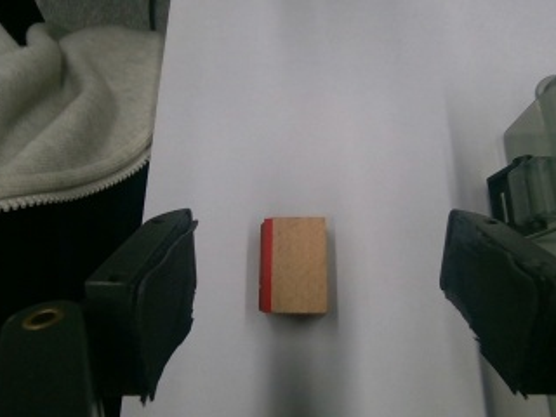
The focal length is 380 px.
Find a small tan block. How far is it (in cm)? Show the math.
Position in the image: (294, 264)
Edges: (293, 218), (293, 313)
Size in the image = 313 - 218 = 95 px
Physical size ~ 3.5 cm
Depth = focal length * physical size / size in the image = 380 * 3.5 / 95 = 14.0 cm
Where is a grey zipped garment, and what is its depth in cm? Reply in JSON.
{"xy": [25, 105], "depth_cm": 19.2}
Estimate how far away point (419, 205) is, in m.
0.157
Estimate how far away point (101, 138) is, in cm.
21.8
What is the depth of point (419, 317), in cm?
14.4
